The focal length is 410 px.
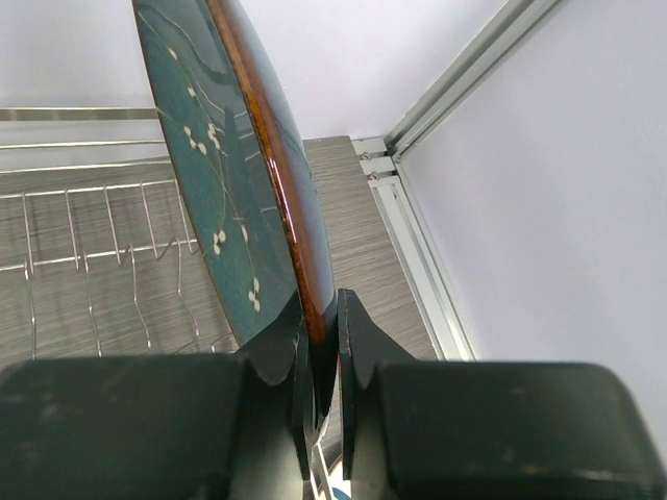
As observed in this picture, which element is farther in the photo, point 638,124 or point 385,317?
point 385,317

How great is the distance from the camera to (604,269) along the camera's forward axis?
0.384m

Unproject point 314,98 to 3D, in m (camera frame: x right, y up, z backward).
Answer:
(-0.021, 0.155, -0.417)

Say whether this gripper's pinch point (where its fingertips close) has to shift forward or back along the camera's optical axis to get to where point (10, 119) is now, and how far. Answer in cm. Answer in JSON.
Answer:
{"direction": "forward", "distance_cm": 11.4}

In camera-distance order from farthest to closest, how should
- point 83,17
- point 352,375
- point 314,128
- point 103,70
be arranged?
point 314,128
point 103,70
point 83,17
point 352,375

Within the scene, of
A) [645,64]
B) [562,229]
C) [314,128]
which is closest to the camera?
[645,64]

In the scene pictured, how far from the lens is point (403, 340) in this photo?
456 mm

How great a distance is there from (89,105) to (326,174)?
0.827ft

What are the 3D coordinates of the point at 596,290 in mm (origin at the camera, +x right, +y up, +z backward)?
(256, -40, -395)

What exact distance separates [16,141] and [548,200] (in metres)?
0.480

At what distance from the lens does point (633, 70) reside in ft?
1.082

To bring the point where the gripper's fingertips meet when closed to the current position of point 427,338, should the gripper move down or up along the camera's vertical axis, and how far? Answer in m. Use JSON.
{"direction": "down", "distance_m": 0.084}

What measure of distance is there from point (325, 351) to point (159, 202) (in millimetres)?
342

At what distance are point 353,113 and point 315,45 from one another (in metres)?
0.137

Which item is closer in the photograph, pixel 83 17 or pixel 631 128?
pixel 83 17

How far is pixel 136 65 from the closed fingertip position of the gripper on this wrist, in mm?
254

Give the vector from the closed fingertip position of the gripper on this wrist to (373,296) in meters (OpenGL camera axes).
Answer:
(0.046, -0.035, -0.310)

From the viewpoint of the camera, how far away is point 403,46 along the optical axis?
0.390m

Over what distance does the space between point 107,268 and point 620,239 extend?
0.463 meters

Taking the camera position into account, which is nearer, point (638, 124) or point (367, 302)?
point (638, 124)

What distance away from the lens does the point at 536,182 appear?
16.68 inches

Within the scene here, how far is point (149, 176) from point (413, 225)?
12.60 inches

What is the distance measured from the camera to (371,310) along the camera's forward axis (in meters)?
0.453

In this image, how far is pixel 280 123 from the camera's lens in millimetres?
103

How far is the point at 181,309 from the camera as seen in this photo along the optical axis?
1.230 feet

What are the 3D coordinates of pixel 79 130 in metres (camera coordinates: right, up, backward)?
(-0.208, 0.097, -0.329)

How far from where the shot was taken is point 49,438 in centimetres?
3.0
